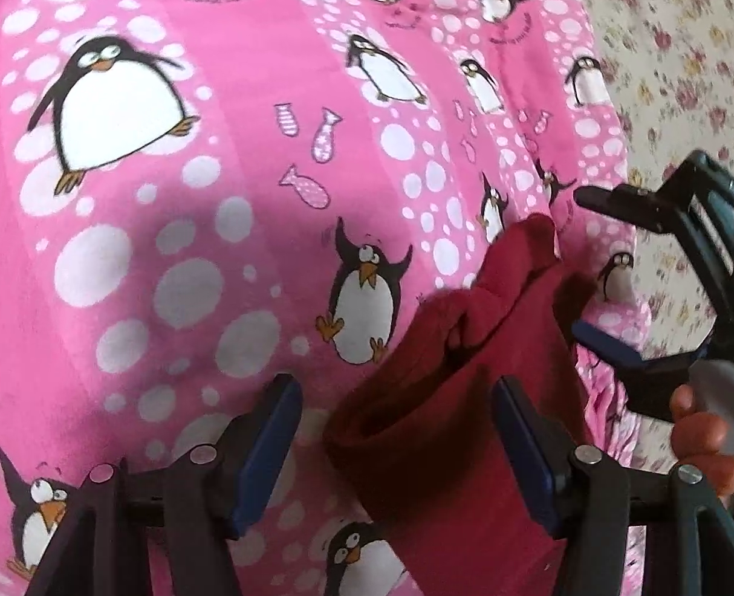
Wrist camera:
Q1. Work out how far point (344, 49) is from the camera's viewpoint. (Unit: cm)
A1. Roughly 15.2 centimetres.

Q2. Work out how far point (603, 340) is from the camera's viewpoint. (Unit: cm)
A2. Roughly 20.1 centimetres.

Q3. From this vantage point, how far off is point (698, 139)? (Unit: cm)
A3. Roughly 25.4 centimetres.

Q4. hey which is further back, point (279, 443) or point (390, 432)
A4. Point (390, 432).

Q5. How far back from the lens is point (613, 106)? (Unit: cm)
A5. Roughly 27.4 centimetres.

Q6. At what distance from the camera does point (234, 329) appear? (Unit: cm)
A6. Roughly 10.4 centimetres.

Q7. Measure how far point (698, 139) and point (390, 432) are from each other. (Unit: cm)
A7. Roughly 43.4 centimetres.

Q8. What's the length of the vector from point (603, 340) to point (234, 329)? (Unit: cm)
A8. Roughly 21.2 centimetres.

